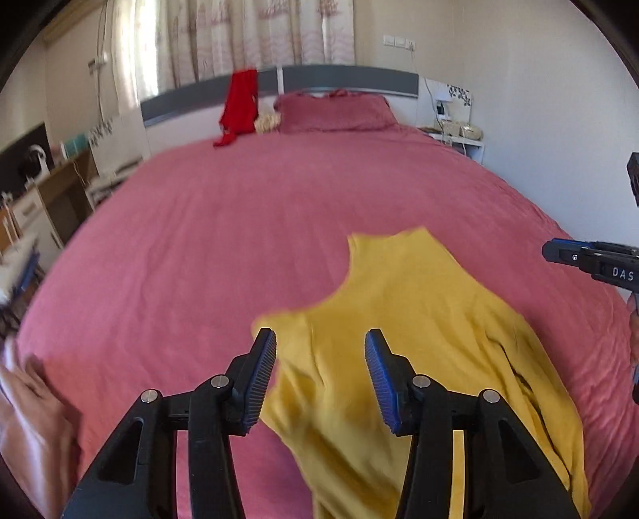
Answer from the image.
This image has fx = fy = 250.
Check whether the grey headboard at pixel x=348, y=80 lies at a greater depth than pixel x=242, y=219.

yes

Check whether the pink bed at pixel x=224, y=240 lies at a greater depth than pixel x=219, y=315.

yes

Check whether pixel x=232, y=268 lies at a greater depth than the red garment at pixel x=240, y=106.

no

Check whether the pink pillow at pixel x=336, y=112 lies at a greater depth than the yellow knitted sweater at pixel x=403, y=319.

yes

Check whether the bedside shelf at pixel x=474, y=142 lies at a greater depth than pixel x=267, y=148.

yes

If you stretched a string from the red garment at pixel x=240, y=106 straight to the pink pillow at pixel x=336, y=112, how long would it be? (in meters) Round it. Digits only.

0.53

